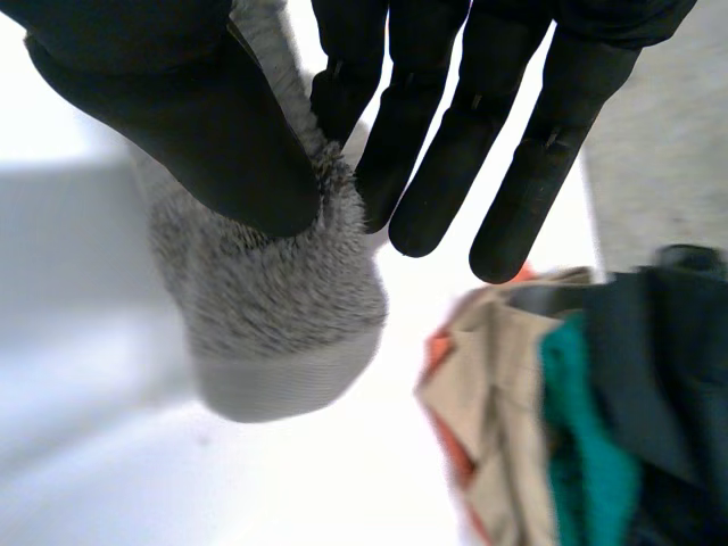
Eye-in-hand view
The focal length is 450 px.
Pixel x=569, y=364 is at a depth of 27.9 cm.
Pixel x=523, y=100 is at a depth of 57.7 cm.
Pixel x=577, y=375 is at a depth of 27.4 cm.
